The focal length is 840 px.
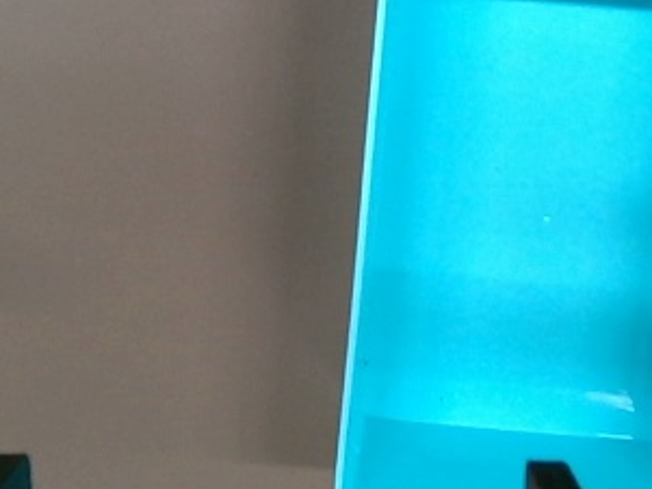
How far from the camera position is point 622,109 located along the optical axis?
51.9 centimetres

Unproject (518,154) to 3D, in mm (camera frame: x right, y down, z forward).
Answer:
(123, -58, 530)

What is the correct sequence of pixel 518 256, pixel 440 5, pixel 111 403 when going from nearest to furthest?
pixel 440 5
pixel 518 256
pixel 111 403

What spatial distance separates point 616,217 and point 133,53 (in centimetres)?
32.7

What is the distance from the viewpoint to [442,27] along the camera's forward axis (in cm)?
51.0

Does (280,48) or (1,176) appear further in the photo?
(1,176)

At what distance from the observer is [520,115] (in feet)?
1.716

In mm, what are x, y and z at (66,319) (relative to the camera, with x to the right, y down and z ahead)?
(-177, 50, 580)

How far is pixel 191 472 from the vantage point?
0.609m

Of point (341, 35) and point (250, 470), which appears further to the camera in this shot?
point (250, 470)

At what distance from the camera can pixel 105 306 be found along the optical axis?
575 millimetres

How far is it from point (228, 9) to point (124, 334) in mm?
231

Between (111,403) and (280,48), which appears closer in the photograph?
(280,48)

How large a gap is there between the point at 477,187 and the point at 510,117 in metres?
0.049

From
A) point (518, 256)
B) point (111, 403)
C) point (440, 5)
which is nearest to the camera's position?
point (440, 5)

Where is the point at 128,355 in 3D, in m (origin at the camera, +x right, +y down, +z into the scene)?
(-0.135, 0.075, 0.585)

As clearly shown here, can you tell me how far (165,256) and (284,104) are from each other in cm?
13.0

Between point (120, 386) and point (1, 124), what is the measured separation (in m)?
0.195

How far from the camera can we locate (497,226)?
54.5cm

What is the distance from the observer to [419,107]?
0.525 meters

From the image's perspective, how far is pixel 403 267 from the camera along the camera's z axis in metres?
0.556

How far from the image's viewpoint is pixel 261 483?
609 mm

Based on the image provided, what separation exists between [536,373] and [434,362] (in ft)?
0.227
